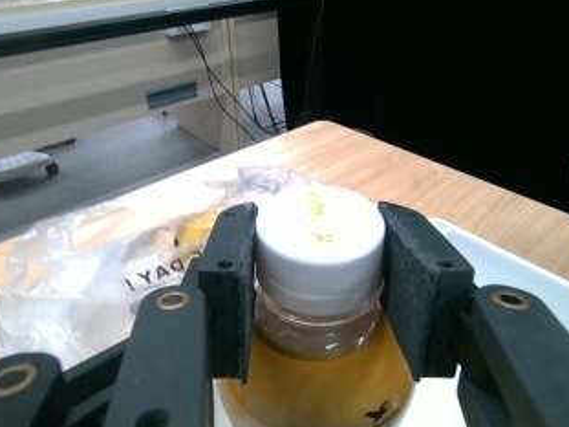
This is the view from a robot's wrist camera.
nearer the camera, the point at x=540, y=218 or the point at x=319, y=341:
the point at x=319, y=341
the point at x=297, y=68 depth estimate:
1515 mm
depth separation the bottle at x=317, y=358 to the point at x=2, y=352:
159 mm
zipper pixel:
no zipper in view
